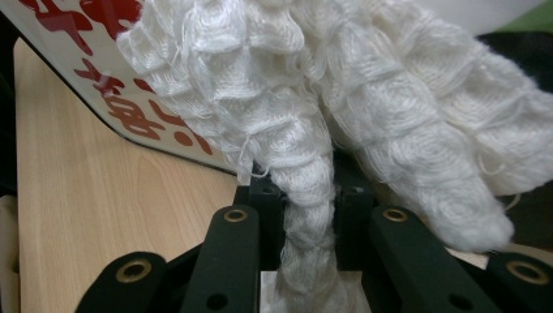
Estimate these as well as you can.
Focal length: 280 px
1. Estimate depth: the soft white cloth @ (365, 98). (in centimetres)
7.0 centimetres
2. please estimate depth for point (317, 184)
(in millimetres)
76 millimetres
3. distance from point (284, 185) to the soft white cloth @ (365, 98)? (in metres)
0.031 metres
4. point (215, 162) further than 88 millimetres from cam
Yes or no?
yes
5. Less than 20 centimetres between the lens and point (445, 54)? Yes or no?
yes
